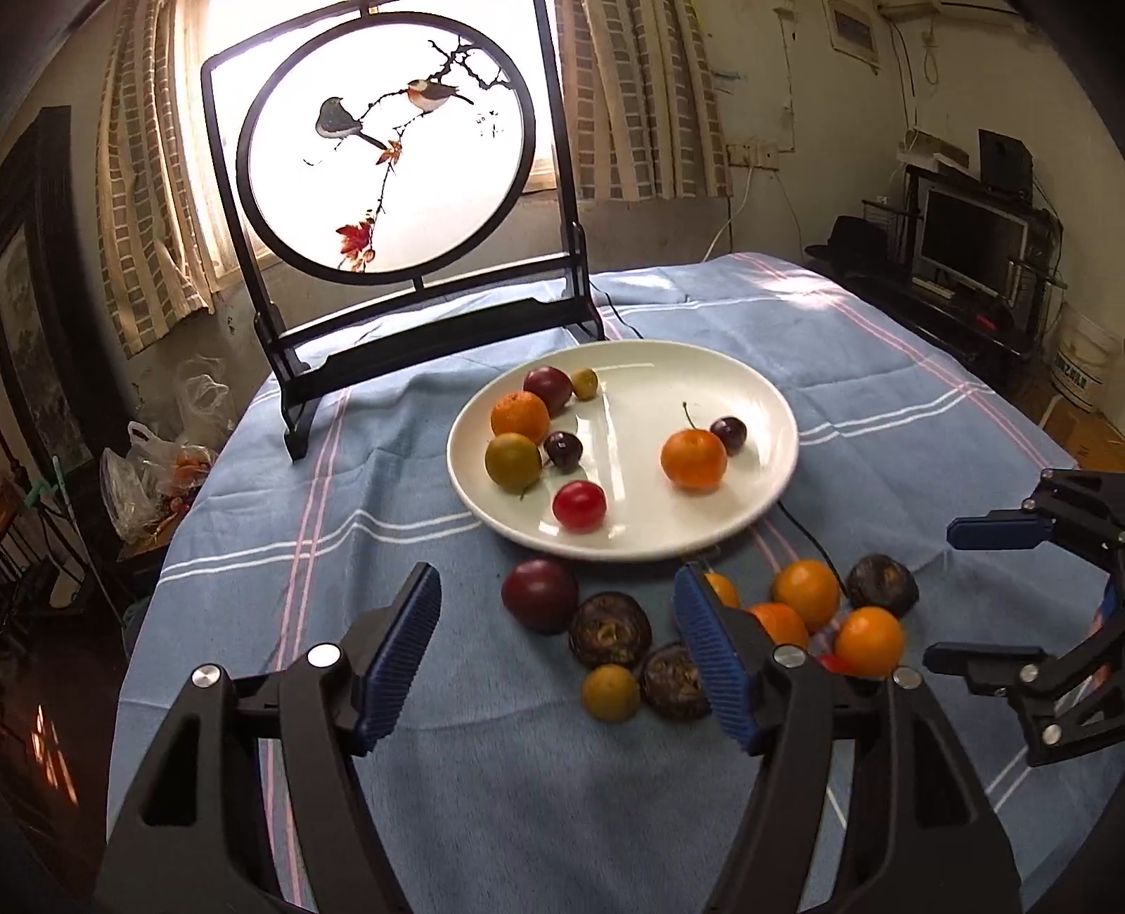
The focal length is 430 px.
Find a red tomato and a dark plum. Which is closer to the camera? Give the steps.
Red tomato: pixel (579, 505), depth ~ 25.1 cm
Dark plum: pixel (539, 593), depth ~ 20.7 cm
Comparison: 20.7 < 25.1
Answer: dark plum
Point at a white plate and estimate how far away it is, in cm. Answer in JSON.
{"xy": [772, 422], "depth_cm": 29.1}
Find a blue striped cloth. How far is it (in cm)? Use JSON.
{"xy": [421, 774], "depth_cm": 15.8}
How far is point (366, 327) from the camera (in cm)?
60.6
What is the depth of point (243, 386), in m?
1.018
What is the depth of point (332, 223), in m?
0.331
